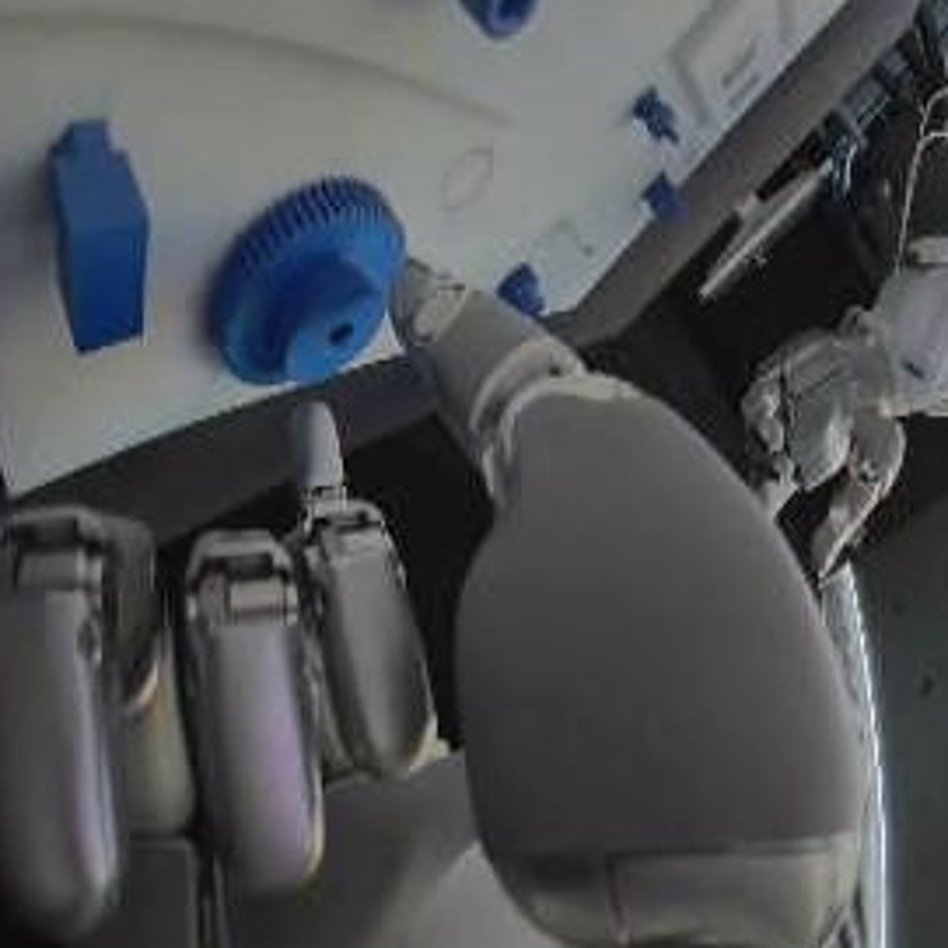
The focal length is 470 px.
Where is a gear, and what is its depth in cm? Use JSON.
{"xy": [309, 278], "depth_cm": 11.0}
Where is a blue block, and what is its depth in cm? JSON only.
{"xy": [99, 229], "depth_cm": 4.9}
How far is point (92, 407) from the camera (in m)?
0.11
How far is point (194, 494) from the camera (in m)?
0.20
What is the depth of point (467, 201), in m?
0.16
